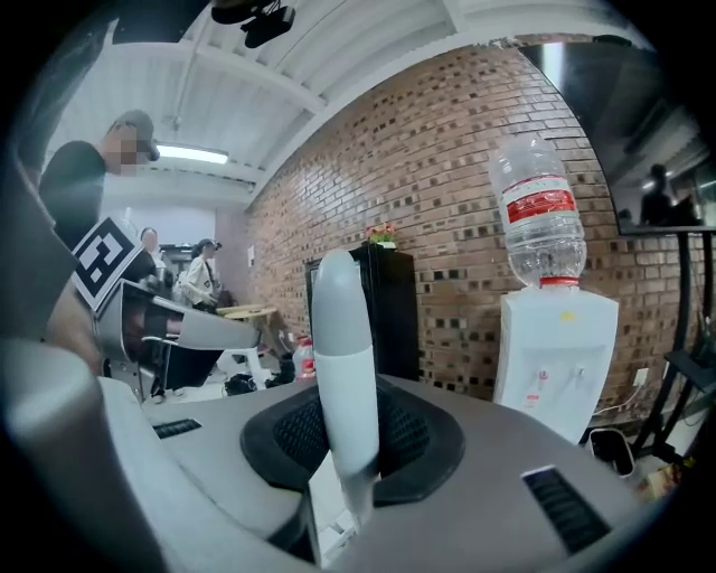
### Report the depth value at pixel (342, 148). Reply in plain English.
Approximately 47.1 in.

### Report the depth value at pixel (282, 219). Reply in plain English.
Approximately 74.4 in.

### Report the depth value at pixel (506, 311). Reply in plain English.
Approximately 16.9 in.

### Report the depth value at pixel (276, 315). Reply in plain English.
Approximately 85.0 in.

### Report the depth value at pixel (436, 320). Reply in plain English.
Approximately 33.7 in.

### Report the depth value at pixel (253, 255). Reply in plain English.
Approximately 104.5 in.

